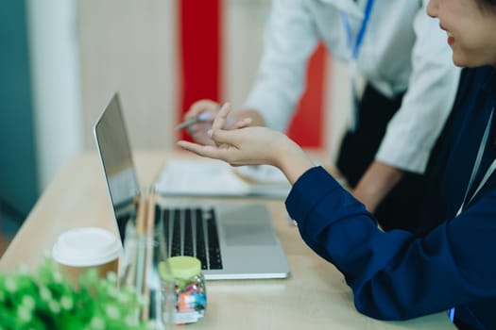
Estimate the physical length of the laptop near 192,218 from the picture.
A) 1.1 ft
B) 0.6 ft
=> A
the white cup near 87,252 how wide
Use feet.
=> 0.3 ft
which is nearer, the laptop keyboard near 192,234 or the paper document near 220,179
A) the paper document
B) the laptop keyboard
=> B
